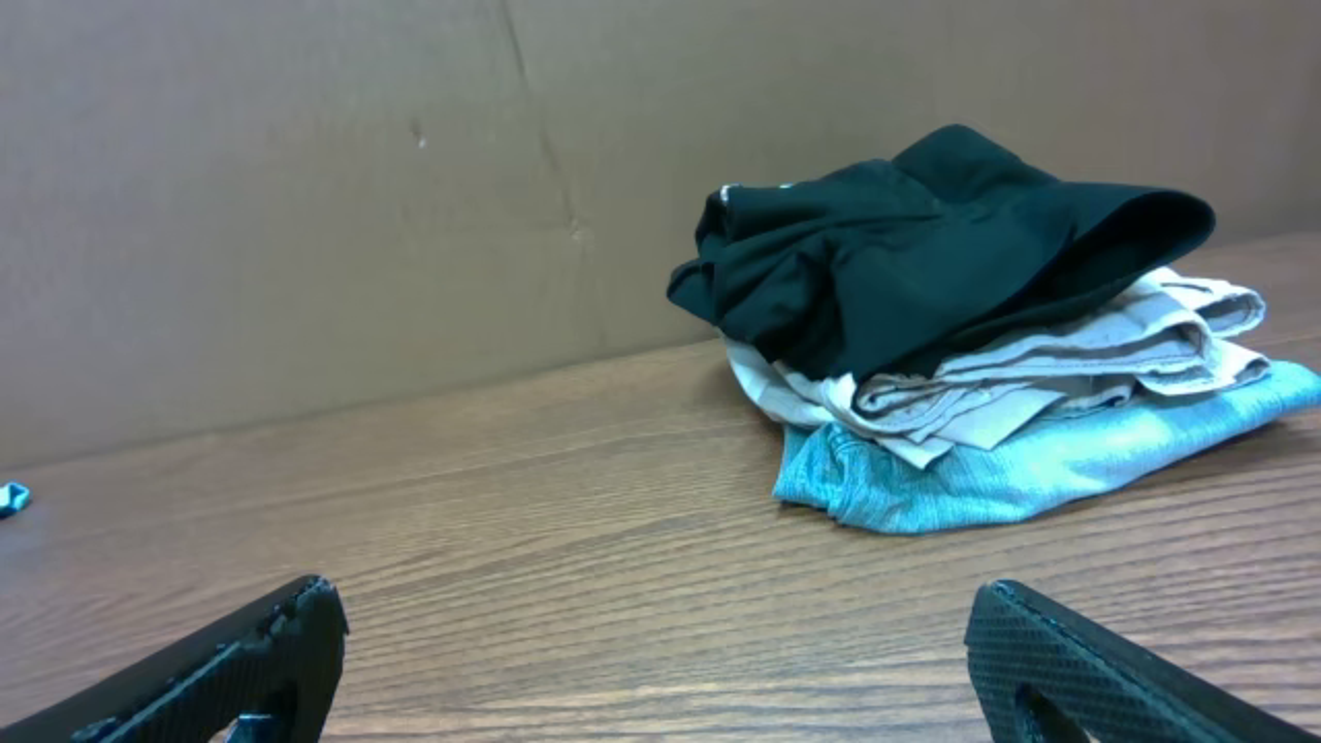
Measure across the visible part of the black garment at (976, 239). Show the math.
Actual size ≈ 26.0 cm
Edge pixels: (698, 317), (1156, 190)
Apparent size = √((1156 − 698)² + (317 − 190)²) = 475 px
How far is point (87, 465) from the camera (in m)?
0.733
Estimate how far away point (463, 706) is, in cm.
31.8
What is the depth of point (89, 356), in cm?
67.6
